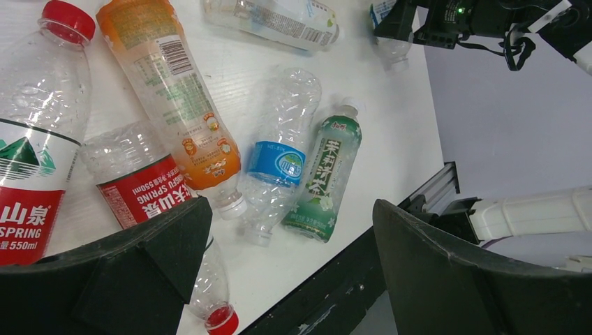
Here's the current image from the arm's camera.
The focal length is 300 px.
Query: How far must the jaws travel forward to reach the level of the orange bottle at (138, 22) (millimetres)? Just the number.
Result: 166
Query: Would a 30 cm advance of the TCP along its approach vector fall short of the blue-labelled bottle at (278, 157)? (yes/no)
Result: no
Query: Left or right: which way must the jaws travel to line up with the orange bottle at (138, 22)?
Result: left
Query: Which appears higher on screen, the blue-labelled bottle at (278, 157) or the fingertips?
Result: the blue-labelled bottle at (278, 157)
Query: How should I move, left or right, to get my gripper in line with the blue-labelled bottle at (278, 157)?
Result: left
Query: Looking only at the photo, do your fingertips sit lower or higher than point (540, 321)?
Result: higher
